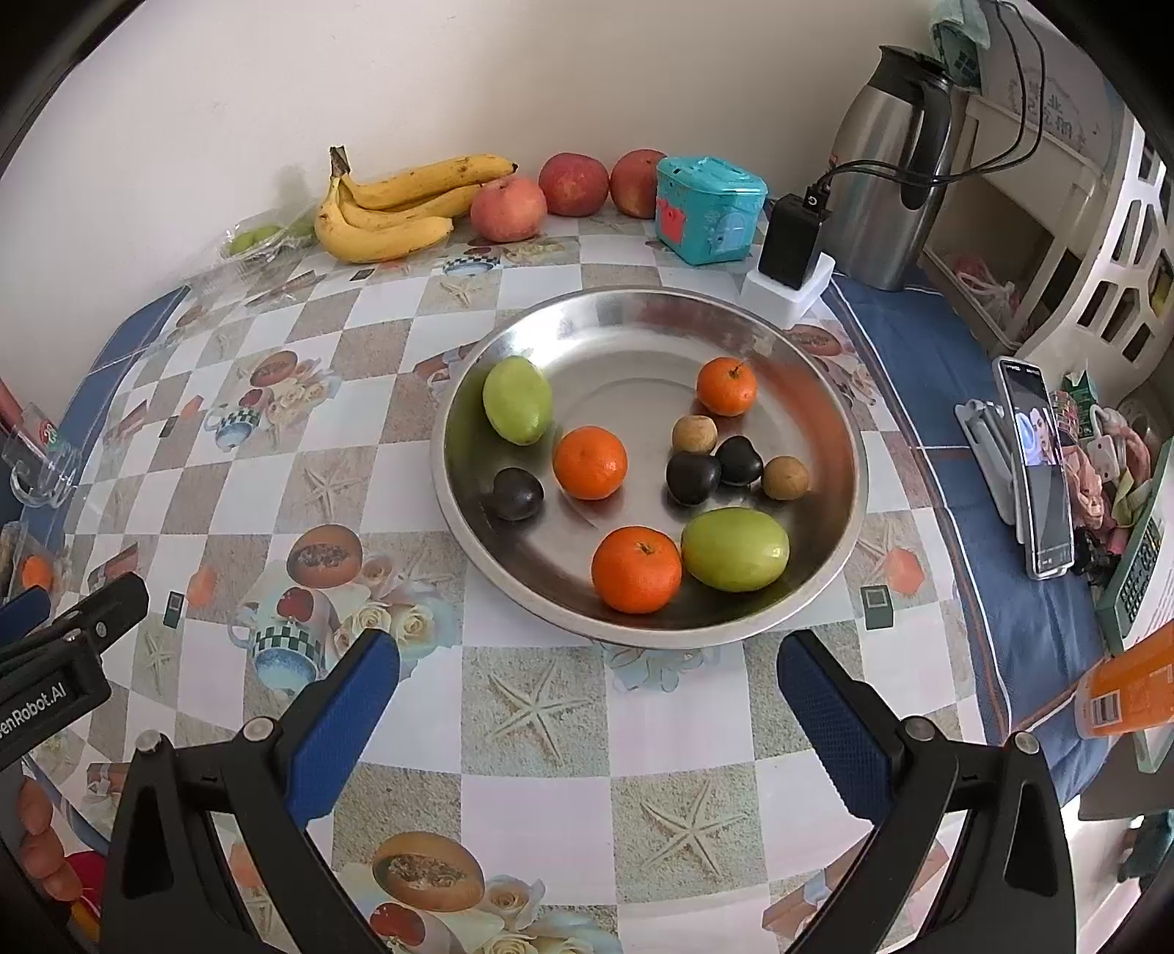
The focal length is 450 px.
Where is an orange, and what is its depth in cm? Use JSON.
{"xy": [637, 561], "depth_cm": 18.5}
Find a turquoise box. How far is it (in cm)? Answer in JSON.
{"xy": [706, 200], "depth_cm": 29.0}
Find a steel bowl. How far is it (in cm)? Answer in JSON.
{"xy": [621, 356], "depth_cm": 28.7}
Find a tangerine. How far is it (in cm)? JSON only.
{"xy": [727, 385], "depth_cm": 24.3}
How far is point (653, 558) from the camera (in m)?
0.19
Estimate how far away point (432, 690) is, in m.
0.19
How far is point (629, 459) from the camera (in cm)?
25.0
